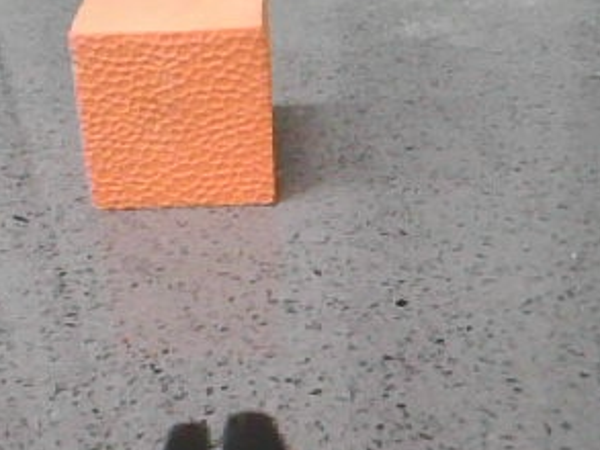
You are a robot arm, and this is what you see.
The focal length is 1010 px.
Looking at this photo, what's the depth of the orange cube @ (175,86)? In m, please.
It's about 0.299 m away.
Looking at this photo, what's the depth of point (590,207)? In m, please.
It's about 0.316 m away.
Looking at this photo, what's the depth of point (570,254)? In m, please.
It's about 0.293 m away.
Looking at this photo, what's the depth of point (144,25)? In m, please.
It's about 0.295 m away.
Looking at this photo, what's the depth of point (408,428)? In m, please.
It's about 0.229 m away.
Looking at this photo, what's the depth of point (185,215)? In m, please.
It's about 0.316 m away.
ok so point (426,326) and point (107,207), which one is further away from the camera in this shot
Probably point (107,207).
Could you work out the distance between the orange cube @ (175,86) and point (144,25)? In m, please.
Straight line: 0.020 m.
